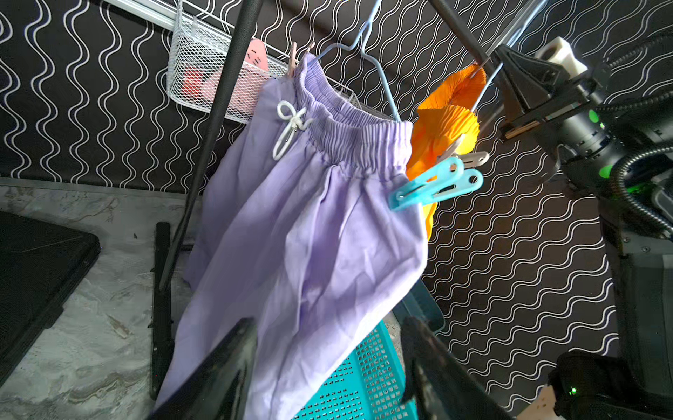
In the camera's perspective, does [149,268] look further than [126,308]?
Yes

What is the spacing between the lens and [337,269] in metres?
0.199

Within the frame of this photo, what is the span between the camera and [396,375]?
499 millimetres

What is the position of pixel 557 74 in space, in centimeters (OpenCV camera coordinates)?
(25.5, -13.3, 26.5)

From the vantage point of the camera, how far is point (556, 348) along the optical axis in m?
0.595

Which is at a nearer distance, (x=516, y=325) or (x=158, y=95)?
(x=158, y=95)

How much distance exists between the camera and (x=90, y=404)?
329 millimetres

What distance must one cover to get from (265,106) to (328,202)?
0.570 feet

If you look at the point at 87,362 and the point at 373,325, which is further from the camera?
the point at 87,362

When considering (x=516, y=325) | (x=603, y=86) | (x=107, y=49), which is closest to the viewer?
(x=603, y=86)

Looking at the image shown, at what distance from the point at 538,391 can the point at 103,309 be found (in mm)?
1000

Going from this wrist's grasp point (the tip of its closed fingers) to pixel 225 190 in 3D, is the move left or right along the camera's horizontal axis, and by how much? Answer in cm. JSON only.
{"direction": "left", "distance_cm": 15.8}

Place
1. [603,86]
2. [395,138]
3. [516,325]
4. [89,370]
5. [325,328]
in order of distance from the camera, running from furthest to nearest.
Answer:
[516,325] > [89,370] > [603,86] > [395,138] > [325,328]

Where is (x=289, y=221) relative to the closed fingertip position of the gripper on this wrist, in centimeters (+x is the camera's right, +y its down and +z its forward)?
(-4.4, -3.1, 14.1)

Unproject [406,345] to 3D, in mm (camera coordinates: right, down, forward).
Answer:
(30, 55, 94)

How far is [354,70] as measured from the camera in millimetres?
624

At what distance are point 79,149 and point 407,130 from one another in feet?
2.137

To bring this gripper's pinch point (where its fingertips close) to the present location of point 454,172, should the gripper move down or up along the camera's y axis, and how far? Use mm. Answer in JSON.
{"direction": "up", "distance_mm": 72}

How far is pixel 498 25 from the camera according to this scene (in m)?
0.693

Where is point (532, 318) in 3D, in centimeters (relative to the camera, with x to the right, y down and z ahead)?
(54.1, 30.2, 63.5)

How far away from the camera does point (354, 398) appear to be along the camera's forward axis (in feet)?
1.689

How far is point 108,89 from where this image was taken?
439mm

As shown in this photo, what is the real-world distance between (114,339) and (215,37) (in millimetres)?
497

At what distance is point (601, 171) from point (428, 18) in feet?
1.787

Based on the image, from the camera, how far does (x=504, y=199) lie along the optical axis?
70.7cm

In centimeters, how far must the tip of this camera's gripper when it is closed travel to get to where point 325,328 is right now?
10.2

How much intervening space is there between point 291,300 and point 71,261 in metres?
0.419
